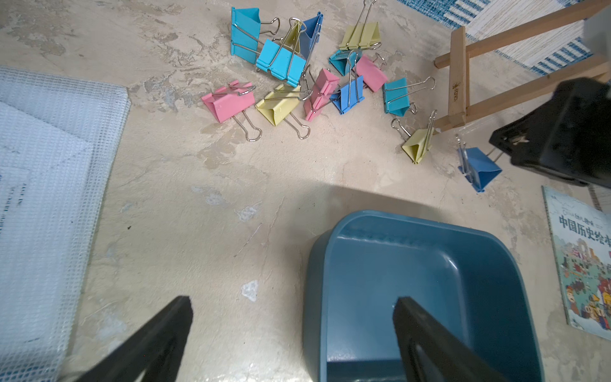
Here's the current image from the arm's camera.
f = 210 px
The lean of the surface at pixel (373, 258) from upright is 90 deg.
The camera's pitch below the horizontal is 63 deg.
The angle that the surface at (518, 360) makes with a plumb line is 6 deg.
